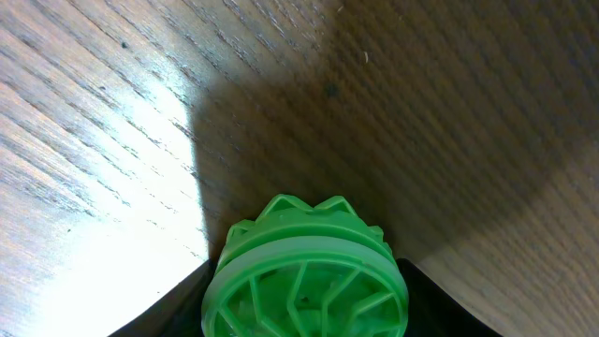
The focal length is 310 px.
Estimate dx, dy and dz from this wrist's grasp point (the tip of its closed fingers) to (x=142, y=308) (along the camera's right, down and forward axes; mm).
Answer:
(-53, 13, 6)

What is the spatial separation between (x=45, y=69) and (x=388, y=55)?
7.9cm

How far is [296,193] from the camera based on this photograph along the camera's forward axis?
0.09 meters

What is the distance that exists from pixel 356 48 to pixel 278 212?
45 millimetres

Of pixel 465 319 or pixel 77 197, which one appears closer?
pixel 465 319

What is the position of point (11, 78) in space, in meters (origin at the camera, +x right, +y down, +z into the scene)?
(-0.066, -0.021, 0.069)

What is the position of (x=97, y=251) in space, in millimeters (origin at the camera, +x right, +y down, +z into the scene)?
(-61, 25, 91)

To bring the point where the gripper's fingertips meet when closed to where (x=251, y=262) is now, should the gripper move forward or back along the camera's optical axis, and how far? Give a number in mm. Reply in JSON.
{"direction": "back", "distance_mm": 27}

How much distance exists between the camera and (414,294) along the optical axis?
2.98 inches

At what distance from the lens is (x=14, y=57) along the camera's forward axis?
6.7cm

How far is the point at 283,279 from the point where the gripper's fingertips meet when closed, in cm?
2.7

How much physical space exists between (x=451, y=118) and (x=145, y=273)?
0.10m

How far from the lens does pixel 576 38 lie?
0.07m

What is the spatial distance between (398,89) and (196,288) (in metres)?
0.07

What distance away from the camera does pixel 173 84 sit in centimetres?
7.1

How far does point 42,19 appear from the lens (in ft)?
0.21

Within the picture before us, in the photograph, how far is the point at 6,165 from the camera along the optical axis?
0.08 metres

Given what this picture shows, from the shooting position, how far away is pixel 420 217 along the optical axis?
91 mm

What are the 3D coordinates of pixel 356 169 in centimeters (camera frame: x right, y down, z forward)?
(1.5, 0.0, 8.3)

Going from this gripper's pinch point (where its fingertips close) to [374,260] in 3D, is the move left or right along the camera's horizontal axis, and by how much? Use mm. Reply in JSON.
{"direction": "right", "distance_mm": 18}

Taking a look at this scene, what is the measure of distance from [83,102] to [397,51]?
0.07 m

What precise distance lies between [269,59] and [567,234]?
108 millimetres

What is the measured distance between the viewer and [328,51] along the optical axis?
7.0 centimetres
